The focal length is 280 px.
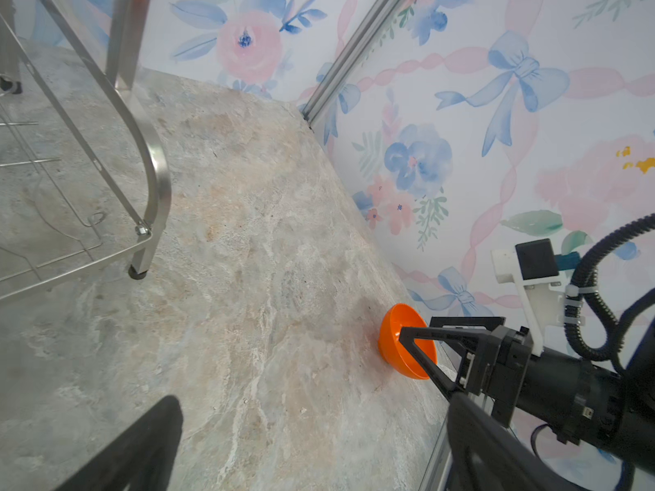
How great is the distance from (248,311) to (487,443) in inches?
11.84

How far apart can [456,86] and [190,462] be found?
0.68 metres

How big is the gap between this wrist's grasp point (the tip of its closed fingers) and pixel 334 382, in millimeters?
305

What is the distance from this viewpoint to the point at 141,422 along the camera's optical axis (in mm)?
75

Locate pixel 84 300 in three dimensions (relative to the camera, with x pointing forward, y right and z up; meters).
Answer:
(0.236, -0.219, -0.046)

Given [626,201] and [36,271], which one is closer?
[36,271]

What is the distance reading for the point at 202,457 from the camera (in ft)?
0.78

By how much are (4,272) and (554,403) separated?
17.87 inches

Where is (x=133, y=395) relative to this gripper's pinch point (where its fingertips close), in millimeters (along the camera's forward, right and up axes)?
(135, -163, -68)

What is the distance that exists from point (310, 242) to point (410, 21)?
1.595 ft

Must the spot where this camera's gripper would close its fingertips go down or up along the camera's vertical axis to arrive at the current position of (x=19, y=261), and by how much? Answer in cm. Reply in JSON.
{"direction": "up", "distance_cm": 4.1}

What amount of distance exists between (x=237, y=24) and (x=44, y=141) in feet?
1.14

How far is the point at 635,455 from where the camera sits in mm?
200

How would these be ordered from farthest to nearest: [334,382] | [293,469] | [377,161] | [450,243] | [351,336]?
1. [377,161]
2. [450,243]
3. [351,336]
4. [334,382]
5. [293,469]

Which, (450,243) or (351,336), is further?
(450,243)

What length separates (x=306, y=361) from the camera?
1.177 feet

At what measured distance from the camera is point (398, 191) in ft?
2.19

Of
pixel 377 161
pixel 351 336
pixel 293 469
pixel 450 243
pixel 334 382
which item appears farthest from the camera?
pixel 377 161

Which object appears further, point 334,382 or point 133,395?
point 334,382

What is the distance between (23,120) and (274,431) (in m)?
0.40

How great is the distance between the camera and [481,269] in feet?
1.95

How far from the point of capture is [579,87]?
462 mm

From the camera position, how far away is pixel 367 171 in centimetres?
70.5

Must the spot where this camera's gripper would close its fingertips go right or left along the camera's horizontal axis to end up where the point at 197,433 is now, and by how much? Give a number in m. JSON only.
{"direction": "left", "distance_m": 0.115}

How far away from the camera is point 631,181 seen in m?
0.45

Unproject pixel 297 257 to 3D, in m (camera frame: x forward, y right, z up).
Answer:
(0.439, -0.050, -0.019)

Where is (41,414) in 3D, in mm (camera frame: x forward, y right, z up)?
(188, -209, -116)
